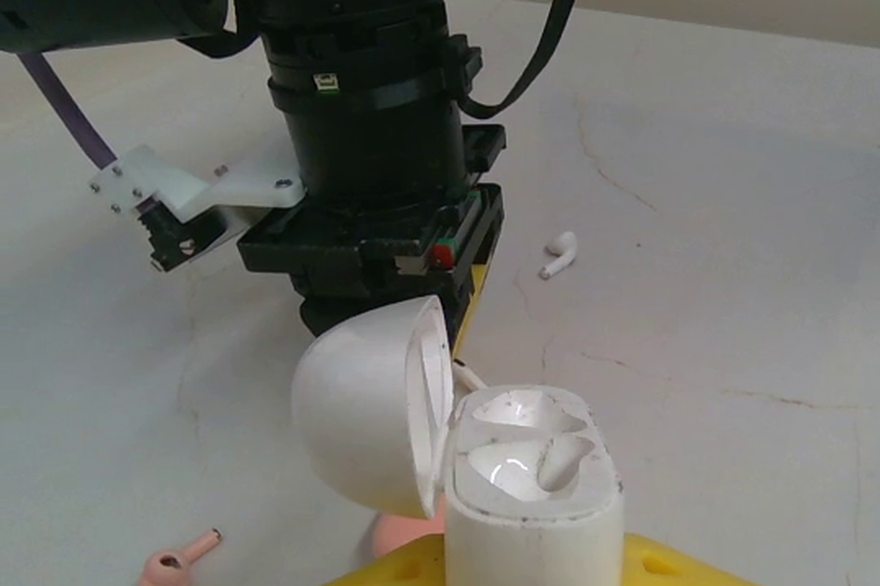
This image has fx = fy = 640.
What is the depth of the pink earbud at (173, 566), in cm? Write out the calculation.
True size ≈ 1.4 cm
Endpoints: (154, 555), (190, 576)
Size in pixels = √((190 − 154)² + (576 − 555)²) = 42 px
Distance from the camera = focal length × true size / size in pixels = 640 × 1.4 / 42 = 21.3 cm
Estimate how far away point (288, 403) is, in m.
0.282
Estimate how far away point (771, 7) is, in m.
0.618
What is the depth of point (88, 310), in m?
0.332
